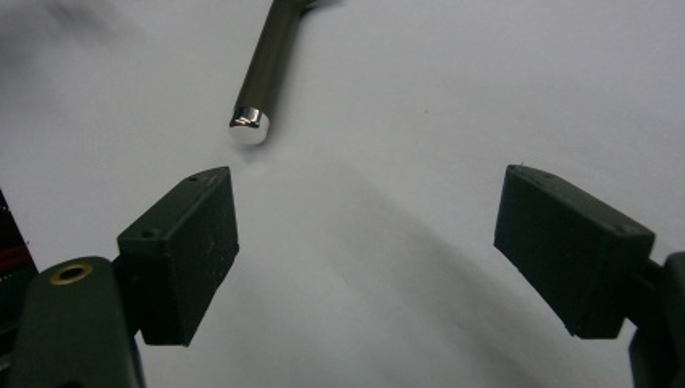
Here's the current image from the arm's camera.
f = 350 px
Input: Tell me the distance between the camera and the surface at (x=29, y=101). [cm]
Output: 25.8 cm.
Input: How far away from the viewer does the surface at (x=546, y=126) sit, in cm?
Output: 14.9 cm.
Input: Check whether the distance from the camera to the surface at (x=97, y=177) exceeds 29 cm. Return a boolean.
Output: False
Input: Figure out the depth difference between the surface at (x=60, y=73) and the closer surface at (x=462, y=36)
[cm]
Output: 8.0 cm.
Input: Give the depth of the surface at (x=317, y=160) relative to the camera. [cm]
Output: 17.0 cm.
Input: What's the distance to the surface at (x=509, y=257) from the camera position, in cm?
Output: 9.8 cm.
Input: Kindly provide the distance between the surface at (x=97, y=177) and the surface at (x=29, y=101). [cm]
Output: 12.0 cm.
